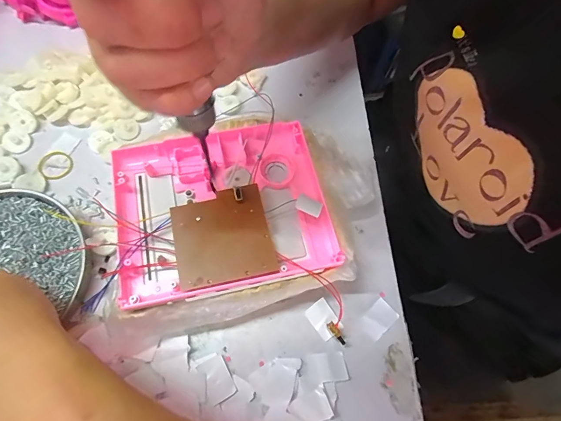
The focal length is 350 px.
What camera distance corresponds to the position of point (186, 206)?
0.27m

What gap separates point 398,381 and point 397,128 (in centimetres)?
24.6

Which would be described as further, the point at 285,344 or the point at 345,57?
the point at 345,57

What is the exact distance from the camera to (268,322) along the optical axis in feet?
0.93

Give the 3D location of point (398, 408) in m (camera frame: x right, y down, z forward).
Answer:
(0.088, 0.150, 0.269)

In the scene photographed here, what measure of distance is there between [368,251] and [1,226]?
1.008 feet

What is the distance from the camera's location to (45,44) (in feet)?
1.23

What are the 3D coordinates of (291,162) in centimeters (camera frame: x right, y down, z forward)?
(0.9, -4.1, 30.4)

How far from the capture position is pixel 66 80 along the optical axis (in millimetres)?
347

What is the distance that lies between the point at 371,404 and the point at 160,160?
10.10 inches

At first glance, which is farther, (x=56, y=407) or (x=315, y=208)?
(x=315, y=208)

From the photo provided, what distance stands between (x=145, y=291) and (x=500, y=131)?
0.25 metres

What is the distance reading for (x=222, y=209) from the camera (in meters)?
0.28

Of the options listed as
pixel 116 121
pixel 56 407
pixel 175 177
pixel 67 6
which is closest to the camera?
pixel 56 407

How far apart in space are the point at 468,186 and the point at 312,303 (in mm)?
144

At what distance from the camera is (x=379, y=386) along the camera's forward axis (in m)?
0.27

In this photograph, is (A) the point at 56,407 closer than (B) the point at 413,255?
Yes

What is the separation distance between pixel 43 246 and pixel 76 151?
4.02 inches

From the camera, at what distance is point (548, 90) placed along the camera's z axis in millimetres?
183

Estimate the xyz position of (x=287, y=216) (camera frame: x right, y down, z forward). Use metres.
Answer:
(0.005, 0.005, 0.288)

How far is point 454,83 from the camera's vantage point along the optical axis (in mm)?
214

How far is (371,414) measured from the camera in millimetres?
266

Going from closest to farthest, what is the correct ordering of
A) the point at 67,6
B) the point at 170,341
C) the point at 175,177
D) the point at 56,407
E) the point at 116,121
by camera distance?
the point at 56,407
the point at 170,341
the point at 175,177
the point at 116,121
the point at 67,6
